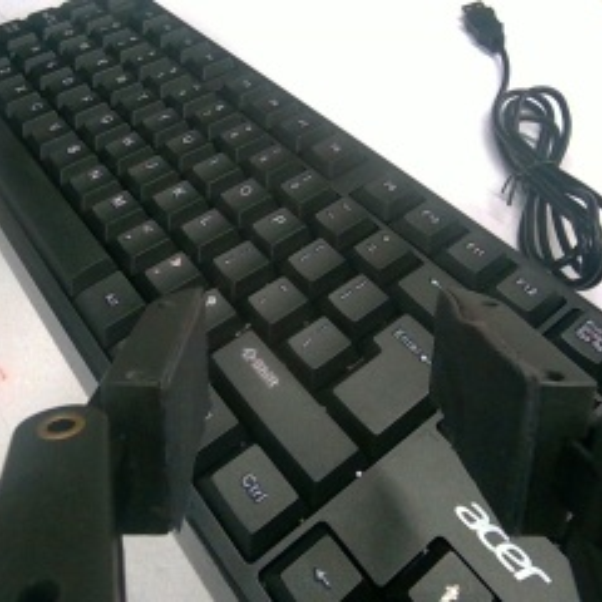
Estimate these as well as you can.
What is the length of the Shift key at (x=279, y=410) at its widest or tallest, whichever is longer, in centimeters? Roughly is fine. 5 centimeters
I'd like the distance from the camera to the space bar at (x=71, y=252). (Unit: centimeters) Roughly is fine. 18 centimeters
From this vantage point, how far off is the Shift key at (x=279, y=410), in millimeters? 140 millimeters
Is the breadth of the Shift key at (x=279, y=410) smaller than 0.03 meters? yes
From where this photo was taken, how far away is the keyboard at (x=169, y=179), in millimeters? 198 millimeters
